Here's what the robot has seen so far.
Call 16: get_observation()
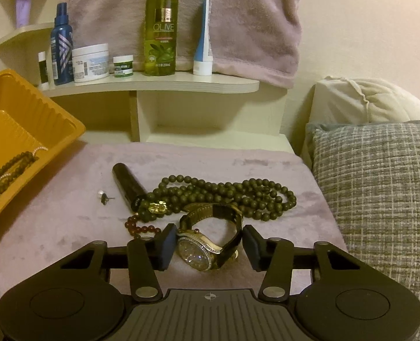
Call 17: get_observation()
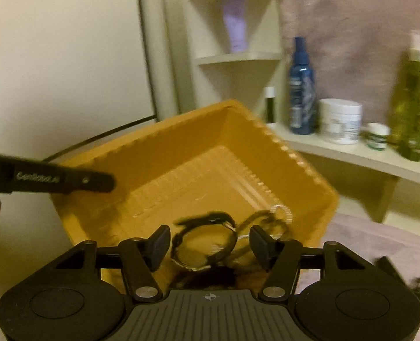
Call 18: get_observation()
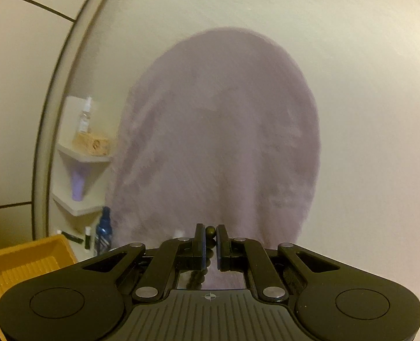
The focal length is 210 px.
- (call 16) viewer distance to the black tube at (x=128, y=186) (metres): 0.20
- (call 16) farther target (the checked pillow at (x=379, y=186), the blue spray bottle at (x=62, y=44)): blue spray bottle
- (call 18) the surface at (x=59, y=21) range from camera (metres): 0.45
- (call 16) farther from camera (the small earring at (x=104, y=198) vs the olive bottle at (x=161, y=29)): olive bottle
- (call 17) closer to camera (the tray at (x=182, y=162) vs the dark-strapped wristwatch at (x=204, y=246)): dark-strapped wristwatch
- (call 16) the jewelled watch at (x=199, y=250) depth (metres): 0.12
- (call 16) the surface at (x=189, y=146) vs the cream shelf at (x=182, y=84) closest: cream shelf at (x=182, y=84)
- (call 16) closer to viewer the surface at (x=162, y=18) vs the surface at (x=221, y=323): surface at (x=221, y=323)
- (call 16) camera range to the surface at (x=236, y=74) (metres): 0.30
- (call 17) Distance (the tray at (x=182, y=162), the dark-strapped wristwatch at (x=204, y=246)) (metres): 0.11
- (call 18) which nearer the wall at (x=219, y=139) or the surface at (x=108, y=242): wall at (x=219, y=139)
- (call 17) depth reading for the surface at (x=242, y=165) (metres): 0.31
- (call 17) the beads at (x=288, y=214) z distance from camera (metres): 0.29
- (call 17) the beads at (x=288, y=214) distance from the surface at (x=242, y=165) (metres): 0.10
